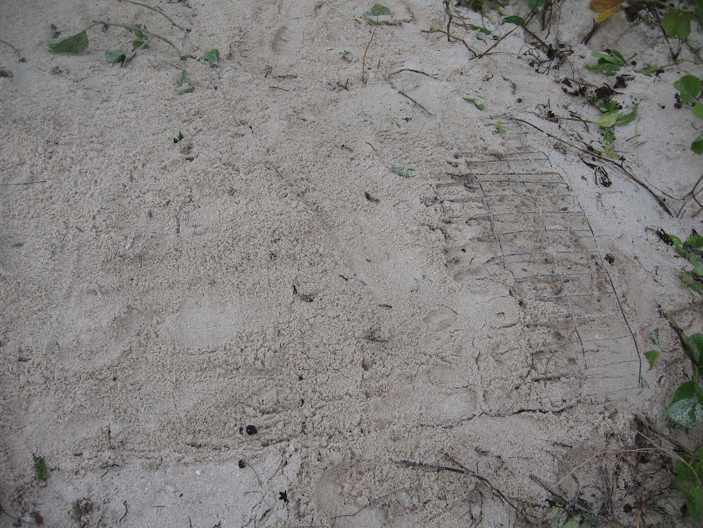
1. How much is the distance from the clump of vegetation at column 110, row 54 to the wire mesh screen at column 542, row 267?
around 890 mm
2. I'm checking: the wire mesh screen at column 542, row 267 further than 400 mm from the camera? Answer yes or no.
yes
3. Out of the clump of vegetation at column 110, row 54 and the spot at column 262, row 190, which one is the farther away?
the clump of vegetation at column 110, row 54
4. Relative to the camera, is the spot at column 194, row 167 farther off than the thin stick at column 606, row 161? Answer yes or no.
no
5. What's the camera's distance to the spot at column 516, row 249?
around 855 mm
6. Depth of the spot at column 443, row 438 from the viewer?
around 704 mm
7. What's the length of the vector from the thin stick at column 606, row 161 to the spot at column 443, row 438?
around 648 mm
